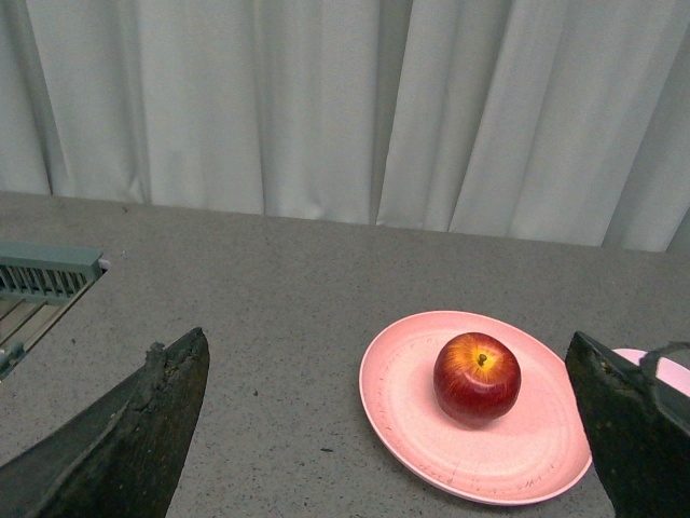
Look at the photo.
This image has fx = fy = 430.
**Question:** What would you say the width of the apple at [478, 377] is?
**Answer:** 78 millimetres

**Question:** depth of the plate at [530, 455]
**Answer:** 391 millimetres

